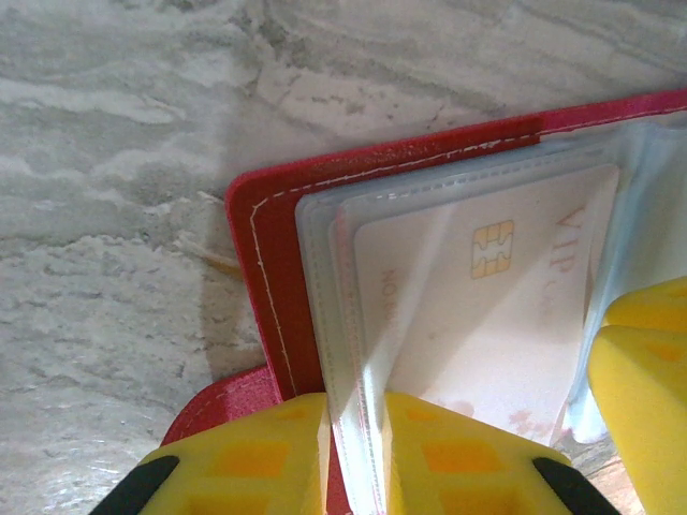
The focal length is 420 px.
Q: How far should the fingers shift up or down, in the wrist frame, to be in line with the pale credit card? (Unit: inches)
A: 1.2 in up
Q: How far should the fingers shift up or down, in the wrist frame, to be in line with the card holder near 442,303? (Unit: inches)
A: 1.1 in up
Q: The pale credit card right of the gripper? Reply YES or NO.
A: YES
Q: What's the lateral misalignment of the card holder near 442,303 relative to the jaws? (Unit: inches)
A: 0.7 in right
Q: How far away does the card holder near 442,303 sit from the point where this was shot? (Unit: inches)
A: around 3.3 in
